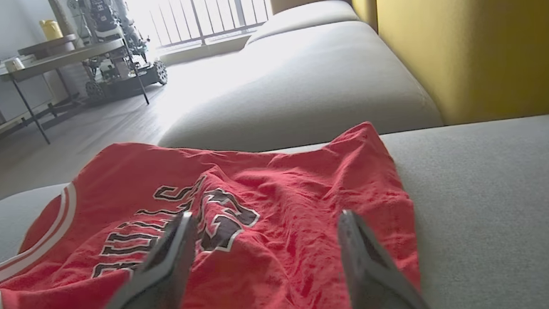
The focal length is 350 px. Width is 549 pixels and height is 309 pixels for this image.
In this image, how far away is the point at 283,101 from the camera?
2.276 feet

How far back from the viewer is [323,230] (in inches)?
10.61

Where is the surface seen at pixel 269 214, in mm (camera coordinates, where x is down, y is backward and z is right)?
(54, -314, -4)

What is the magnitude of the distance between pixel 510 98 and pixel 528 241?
35.1 cm

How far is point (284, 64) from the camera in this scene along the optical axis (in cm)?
95.8

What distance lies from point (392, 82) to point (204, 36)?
10.577 ft

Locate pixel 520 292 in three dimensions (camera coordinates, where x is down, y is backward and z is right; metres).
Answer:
(0.080, -0.205, 0.143)

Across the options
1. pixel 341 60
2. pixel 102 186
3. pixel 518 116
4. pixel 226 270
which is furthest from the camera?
pixel 341 60

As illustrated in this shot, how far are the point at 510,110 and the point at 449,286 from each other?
406mm

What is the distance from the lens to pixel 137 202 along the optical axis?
37.7 cm

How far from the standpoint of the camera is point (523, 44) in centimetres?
48.0

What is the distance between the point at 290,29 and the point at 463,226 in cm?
152.4

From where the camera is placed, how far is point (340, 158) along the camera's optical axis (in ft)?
1.137

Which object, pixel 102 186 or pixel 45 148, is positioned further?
pixel 45 148

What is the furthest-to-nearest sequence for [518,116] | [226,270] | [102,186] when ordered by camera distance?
[518,116]
[102,186]
[226,270]

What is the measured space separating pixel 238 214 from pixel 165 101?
2.163 metres

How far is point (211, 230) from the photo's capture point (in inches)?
10.63

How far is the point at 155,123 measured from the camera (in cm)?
195.6

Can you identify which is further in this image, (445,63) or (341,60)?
(341,60)

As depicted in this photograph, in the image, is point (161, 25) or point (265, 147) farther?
point (161, 25)

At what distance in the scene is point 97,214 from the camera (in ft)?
1.182

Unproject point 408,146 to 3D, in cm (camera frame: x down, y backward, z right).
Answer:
(-0.9, -39.3, 14.7)

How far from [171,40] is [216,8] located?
56.5cm
